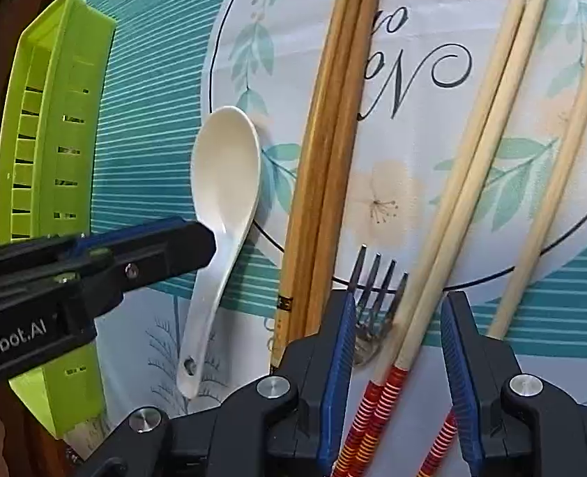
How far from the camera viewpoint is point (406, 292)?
5.58 inches

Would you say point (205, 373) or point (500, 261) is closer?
point (500, 261)

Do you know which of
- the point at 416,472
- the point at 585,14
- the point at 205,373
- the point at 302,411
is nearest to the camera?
the point at 302,411

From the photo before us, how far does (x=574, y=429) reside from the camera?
0.059m

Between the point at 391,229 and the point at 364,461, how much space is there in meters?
0.093

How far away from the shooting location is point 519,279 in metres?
0.117

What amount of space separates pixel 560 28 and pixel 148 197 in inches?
8.34

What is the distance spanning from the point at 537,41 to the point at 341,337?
0.110 m

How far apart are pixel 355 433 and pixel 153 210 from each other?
15.2cm

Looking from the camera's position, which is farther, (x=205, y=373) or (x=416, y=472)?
(x=205, y=373)

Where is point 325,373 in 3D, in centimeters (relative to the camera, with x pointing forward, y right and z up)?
(8.6, 0.6, -2.8)

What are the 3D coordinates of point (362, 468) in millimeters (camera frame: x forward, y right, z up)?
(155, 23, -93)

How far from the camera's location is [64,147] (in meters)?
0.249

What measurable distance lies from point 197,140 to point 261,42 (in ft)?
0.178

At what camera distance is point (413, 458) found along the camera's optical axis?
5.67 inches

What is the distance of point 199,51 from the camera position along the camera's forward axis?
0.206m

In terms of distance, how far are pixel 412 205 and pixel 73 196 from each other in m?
0.222

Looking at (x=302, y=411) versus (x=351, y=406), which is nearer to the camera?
(x=302, y=411)

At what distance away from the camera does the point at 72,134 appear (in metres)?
0.252

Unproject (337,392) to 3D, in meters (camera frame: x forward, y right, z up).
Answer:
(0.083, 0.008, -0.031)

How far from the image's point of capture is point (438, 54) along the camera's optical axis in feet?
0.437

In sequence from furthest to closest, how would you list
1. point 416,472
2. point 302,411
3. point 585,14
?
1. point 416,472
2. point 585,14
3. point 302,411

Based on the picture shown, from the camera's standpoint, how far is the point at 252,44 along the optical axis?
0.184 m
